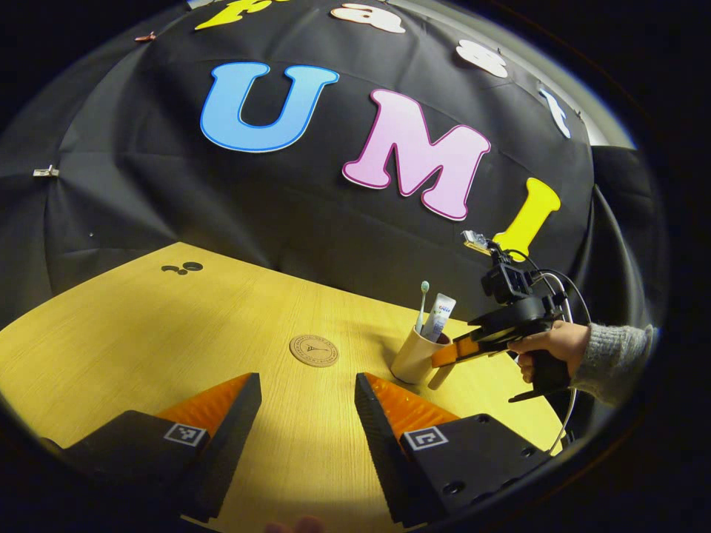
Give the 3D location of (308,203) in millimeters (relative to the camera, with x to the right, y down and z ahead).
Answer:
(-108, -174, 542)

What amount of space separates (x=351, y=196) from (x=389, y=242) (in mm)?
170

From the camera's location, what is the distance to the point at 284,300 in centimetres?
51.3

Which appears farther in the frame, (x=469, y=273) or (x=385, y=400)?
(x=469, y=273)

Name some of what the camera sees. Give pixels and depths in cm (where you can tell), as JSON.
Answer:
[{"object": "cup", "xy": [412, 357], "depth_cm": 36.4}, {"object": "grey sleeve", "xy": [617, 354]}, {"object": "coaster", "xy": [314, 350], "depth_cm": 37.8}]

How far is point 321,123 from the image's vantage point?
0.449 m

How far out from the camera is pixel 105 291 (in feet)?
0.775

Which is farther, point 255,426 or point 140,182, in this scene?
point 140,182

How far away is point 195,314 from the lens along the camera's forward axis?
12.86 inches

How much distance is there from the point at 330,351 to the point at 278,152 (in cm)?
48.9

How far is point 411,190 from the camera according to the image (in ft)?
1.818

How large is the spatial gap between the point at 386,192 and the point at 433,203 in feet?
0.432

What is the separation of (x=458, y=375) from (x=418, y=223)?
430 millimetres

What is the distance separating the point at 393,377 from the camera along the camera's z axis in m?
0.384

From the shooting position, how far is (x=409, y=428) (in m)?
0.086

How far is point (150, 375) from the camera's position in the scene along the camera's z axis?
173mm

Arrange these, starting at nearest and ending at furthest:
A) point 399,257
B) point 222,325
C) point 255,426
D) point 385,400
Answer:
point 385,400 → point 255,426 → point 222,325 → point 399,257

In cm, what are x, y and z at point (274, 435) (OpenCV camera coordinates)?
(-7.7, 21.4, 18.7)
